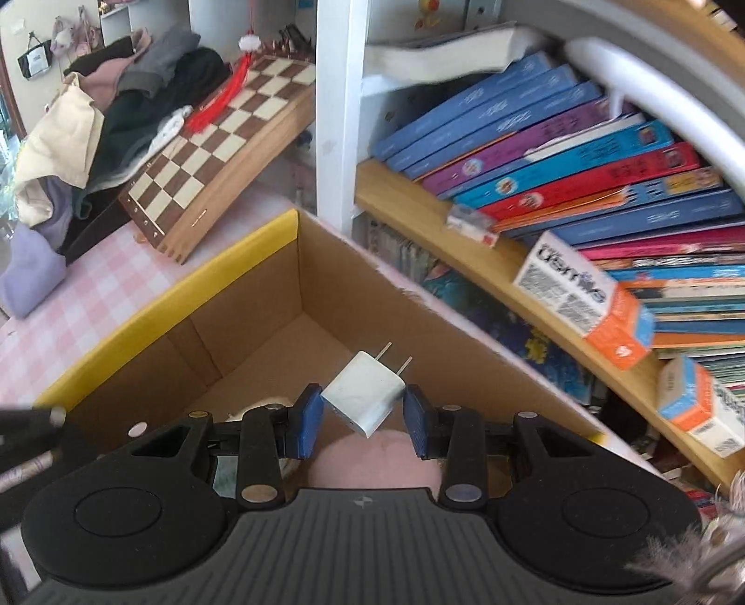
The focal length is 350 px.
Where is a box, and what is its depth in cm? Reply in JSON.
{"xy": [554, 274], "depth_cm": 26.6}
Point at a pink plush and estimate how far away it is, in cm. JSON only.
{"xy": [384, 460], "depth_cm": 17.7}
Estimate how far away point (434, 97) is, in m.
0.354
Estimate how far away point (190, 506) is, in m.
0.048
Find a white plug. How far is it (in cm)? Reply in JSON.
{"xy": [366, 389], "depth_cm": 13.6}
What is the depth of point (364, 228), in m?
0.420
